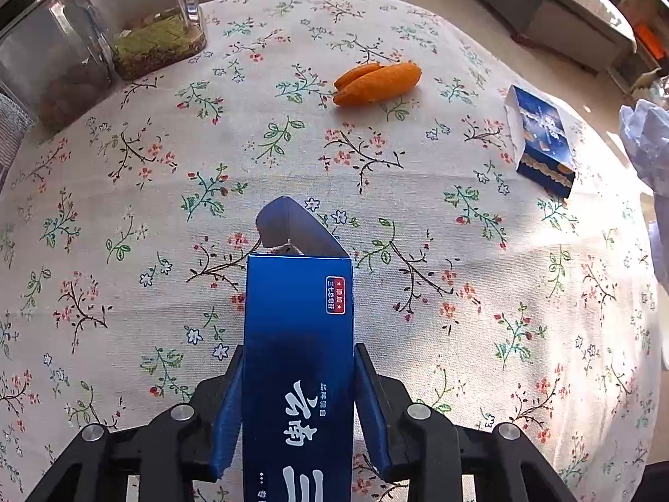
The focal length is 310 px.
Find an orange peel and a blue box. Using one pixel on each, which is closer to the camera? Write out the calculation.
Orange peel: pixel (383, 83), depth ≈ 18.1 cm
Blue box: pixel (299, 298), depth ≈ 11.1 cm
Depths: 11.1 < 18.1
Answer: blue box
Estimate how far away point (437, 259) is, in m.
0.171
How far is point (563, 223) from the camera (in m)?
0.168
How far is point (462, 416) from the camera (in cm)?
14.8
